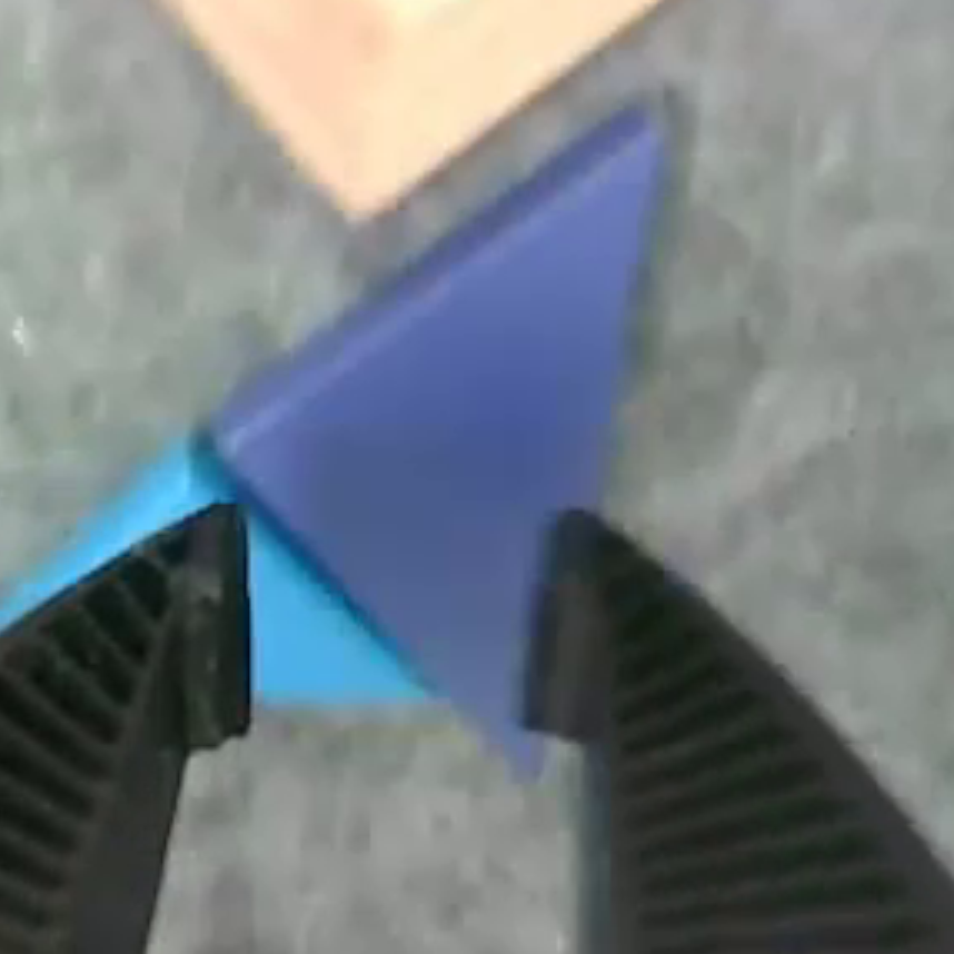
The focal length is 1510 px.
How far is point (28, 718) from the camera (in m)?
0.099
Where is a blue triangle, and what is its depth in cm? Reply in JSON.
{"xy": [421, 441], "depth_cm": 13.0}
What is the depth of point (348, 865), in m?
0.155
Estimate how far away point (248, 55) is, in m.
0.115
